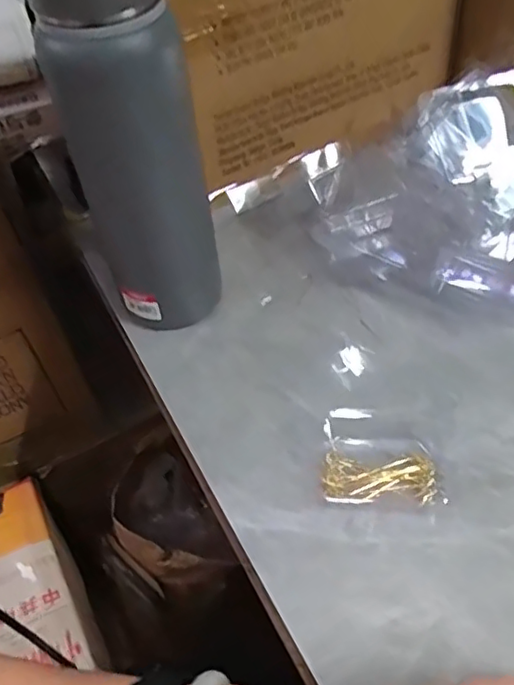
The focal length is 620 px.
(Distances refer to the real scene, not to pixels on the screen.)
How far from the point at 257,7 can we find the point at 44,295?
1.116 feet

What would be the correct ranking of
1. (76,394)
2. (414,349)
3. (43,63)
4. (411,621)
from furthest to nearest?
1. (76,394)
2. (414,349)
3. (43,63)
4. (411,621)

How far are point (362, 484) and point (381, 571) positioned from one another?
54 millimetres

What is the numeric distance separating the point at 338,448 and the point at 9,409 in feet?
1.551

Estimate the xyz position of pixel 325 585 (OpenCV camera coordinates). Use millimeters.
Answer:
(40, 142, 349)

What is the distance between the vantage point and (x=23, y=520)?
696 mm

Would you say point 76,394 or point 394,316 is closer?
point 394,316

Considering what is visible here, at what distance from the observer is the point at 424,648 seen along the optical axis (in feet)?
1.058

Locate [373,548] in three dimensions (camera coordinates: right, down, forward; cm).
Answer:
(7.0, 12.5, 36.4)

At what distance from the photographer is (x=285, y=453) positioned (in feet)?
1.341

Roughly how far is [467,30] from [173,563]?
610 mm

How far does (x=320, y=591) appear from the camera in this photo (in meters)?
0.347

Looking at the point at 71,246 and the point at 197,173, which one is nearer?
the point at 197,173

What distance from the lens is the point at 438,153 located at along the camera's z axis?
0.520m

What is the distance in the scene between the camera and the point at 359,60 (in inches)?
22.45

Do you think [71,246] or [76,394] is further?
[76,394]

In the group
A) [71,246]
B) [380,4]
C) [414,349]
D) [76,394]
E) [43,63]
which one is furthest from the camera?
[76,394]

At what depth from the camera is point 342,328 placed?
0.468 metres

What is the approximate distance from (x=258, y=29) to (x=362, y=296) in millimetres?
222

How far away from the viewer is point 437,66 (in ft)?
2.009

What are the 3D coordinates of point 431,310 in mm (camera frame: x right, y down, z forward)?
(132, -23, 469)

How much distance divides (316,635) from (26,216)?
16.38 inches

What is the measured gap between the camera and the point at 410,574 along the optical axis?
0.352m
